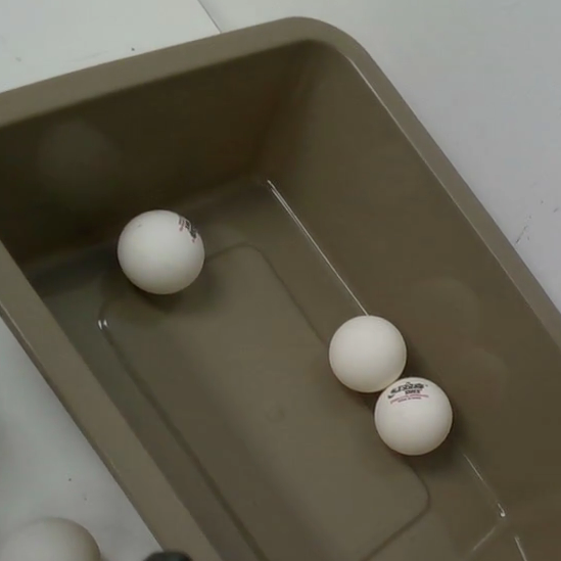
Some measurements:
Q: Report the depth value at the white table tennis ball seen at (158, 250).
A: ~43.5 cm
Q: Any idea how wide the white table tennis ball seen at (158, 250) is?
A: ~4.0 cm
